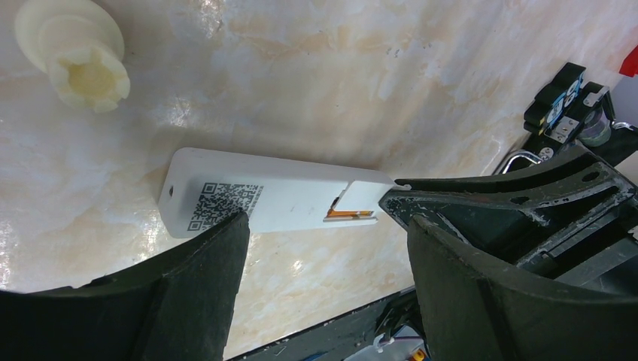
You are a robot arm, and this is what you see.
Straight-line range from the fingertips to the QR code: 4 centimetres.
